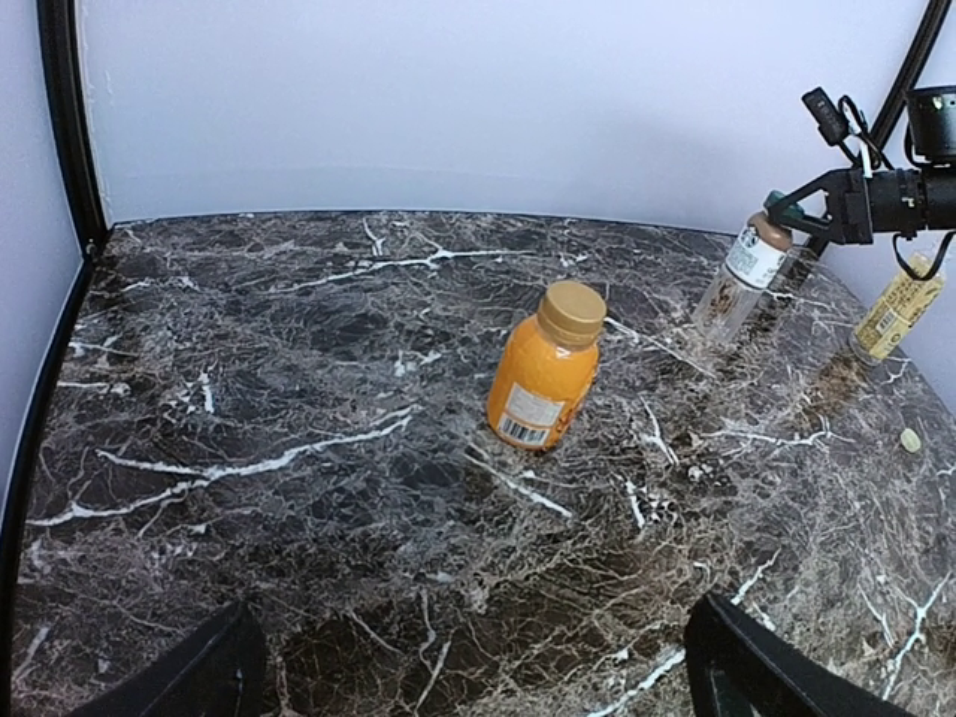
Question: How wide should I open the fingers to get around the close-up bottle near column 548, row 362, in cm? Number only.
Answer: 5.9

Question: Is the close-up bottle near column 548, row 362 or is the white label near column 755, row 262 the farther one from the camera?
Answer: white label

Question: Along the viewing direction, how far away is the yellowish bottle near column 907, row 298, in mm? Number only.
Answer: 493

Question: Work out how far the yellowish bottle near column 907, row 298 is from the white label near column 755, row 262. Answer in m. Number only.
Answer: 0.305

